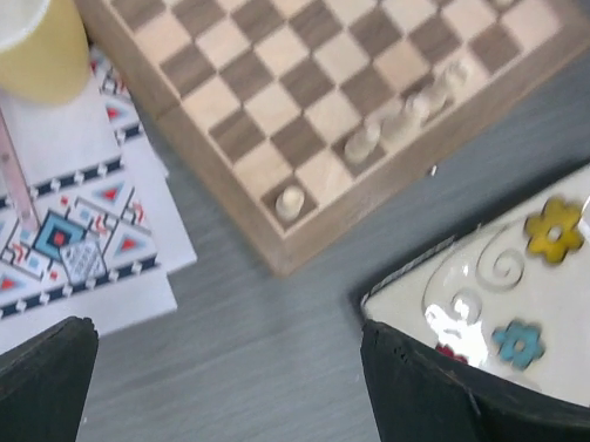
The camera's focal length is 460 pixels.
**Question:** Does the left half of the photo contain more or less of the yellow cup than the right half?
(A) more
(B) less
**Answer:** (A) more

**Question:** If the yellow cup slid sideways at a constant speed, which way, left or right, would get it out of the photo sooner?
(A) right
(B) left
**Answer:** (B) left

